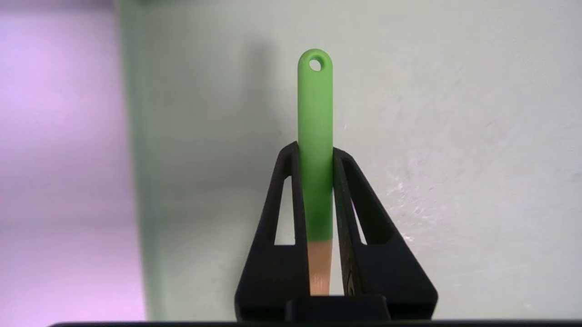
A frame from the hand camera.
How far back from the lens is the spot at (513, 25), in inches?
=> Looks like 7.1 inches.
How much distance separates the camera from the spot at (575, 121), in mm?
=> 189 millimetres from the camera.
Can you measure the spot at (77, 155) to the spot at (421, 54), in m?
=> 0.214 metres or so.
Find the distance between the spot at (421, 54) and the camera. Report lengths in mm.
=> Roughly 178 millimetres from the viewpoint.
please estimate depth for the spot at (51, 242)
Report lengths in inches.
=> I'd estimate 6.8 inches.
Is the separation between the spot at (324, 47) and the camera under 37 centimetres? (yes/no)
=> yes
